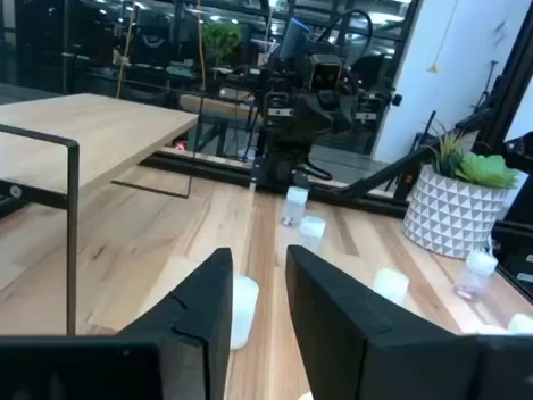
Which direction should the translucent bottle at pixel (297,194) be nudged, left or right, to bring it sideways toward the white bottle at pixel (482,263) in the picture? right
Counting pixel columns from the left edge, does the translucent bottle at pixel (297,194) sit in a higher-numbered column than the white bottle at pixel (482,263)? no
